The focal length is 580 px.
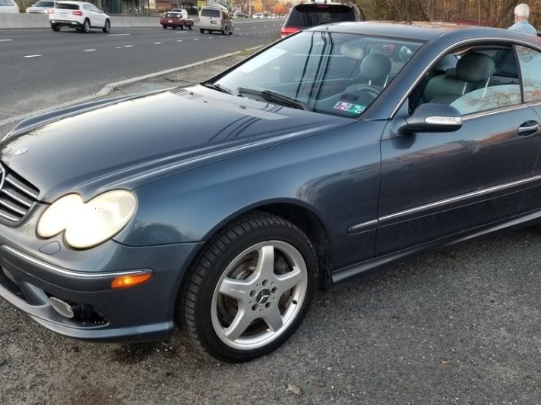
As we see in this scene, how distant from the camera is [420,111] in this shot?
9.74ft

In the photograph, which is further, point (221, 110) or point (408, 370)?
point (221, 110)

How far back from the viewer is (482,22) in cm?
1839

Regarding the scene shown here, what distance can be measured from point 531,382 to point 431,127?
4.32 ft

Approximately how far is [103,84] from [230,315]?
340 inches

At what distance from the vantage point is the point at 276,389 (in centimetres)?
251

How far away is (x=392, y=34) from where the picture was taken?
11.7 feet

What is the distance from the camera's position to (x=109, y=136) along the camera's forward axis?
287 centimetres

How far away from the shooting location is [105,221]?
7.58ft

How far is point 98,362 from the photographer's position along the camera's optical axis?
2.65m

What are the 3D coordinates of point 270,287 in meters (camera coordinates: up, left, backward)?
(-0.39, 0.00, -2.65)

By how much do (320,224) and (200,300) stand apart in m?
0.72

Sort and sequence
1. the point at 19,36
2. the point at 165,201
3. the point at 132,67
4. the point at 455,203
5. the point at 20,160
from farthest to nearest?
the point at 19,36
the point at 132,67
the point at 455,203
the point at 20,160
the point at 165,201

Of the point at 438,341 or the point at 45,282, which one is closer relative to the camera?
the point at 45,282

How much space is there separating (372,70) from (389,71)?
0.13 m

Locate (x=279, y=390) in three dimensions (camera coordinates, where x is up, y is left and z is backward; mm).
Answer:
(-816, -42, -2508)

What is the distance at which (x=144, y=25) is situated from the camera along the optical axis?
168ft

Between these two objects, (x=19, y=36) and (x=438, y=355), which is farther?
(x=19, y=36)

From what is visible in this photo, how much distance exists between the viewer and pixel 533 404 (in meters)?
2.44

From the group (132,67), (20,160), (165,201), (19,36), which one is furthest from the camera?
(19,36)

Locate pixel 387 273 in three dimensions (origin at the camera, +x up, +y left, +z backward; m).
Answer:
(-0.45, -0.75, -3.65)

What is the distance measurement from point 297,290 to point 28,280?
3.86ft

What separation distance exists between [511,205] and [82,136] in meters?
2.62
